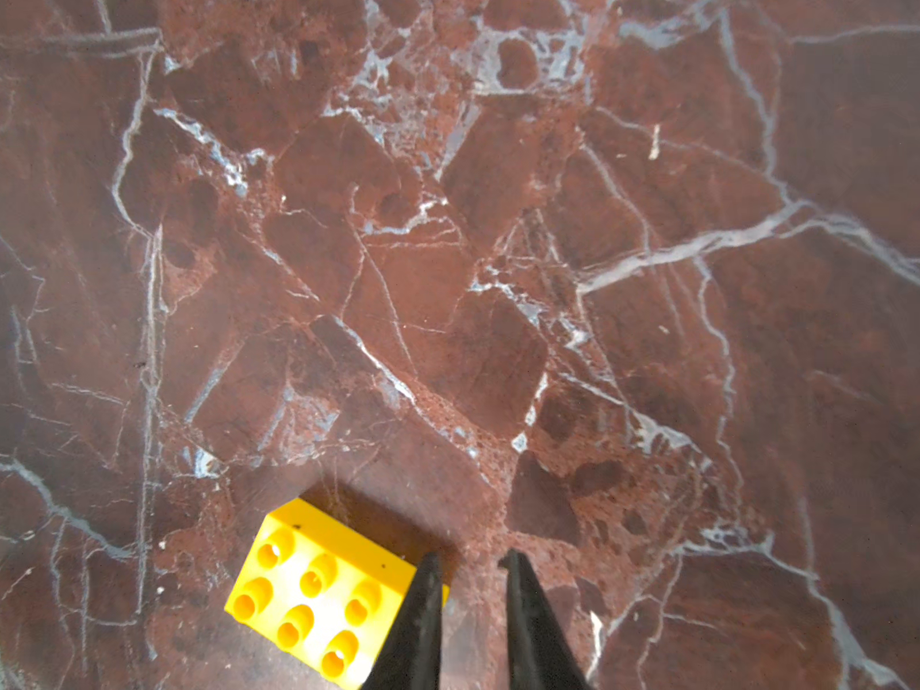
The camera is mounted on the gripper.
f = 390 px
Along the gripper's pointing direction, how far is the fingertip plane from the yellow brick located at [320, 604]? Answer: 1.2 cm
The gripper needs to line up with the yellow brick located at [320, 604]; what side-to-side move does that take? Answer: 4.8 cm to the left
As viewed from the wrist camera, by how much is the yellow brick located at [320, 604] above or below the gripper's line? Answer: 3.3 cm down
